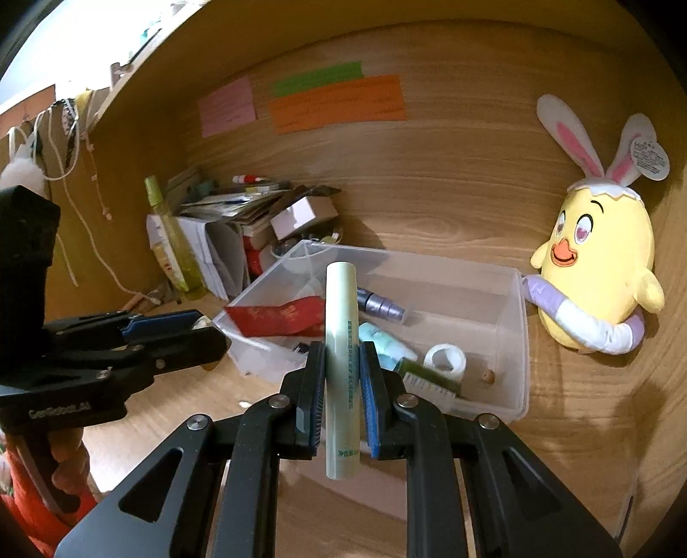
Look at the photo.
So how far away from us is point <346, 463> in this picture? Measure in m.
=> Approx. 0.098 m.
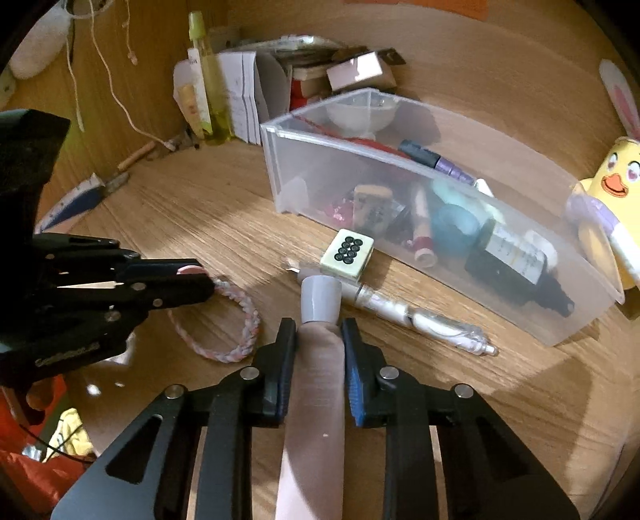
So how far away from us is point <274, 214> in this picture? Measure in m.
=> Approx. 0.205 m.
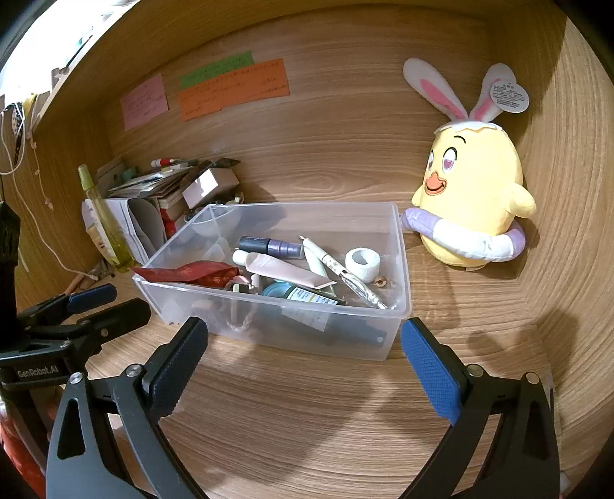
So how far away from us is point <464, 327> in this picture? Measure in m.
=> Approx. 0.190 m.
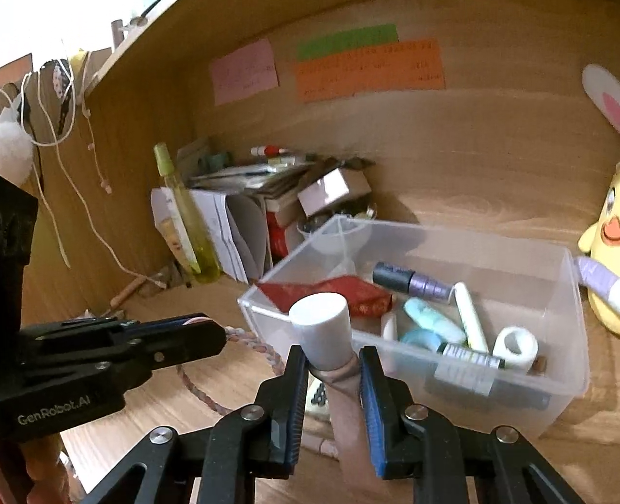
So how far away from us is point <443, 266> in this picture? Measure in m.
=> Approx. 0.291 m.
